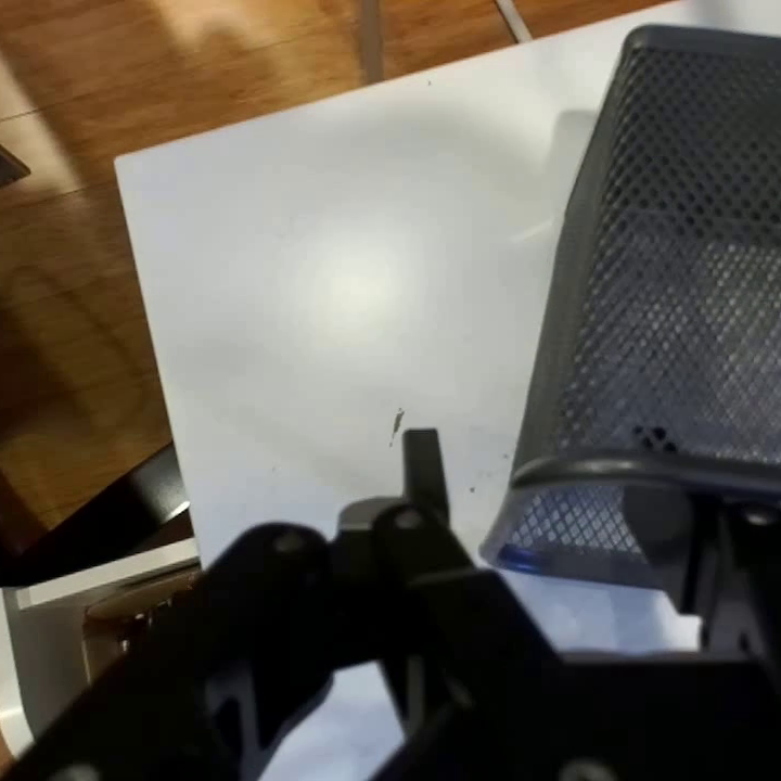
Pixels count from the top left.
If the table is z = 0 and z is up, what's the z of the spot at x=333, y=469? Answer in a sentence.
It's 0.0 centimeters up.
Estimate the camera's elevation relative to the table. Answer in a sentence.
The camera is at 22.5 centimeters.
